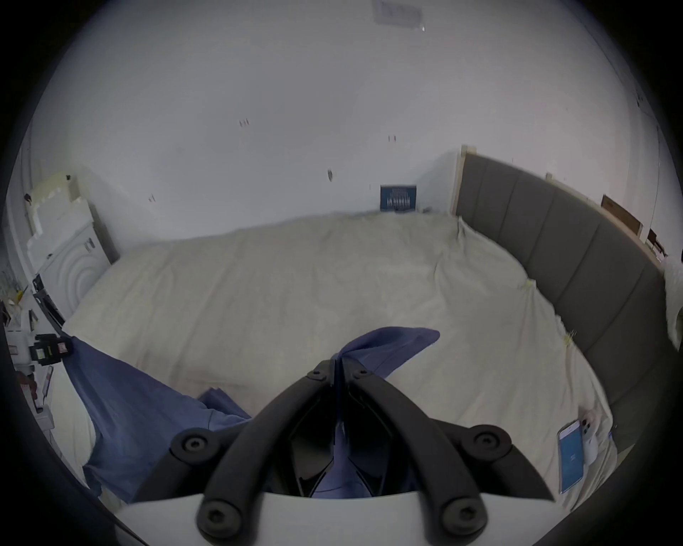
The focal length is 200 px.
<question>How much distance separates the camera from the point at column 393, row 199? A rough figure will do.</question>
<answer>About 892 mm.</answer>
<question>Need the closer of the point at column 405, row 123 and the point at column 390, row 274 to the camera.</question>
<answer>That's the point at column 390, row 274.</answer>
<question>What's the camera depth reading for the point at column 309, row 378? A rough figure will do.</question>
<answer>Close to 84 mm.</answer>
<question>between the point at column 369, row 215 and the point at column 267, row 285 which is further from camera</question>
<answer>The point at column 369, row 215 is the more distant one.</answer>
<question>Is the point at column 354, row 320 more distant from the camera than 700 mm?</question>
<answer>No</answer>
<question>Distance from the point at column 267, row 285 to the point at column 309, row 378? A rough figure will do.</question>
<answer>I get 468 mm.</answer>
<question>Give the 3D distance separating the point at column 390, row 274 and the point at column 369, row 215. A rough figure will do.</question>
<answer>Roughly 394 mm in a straight line.</answer>
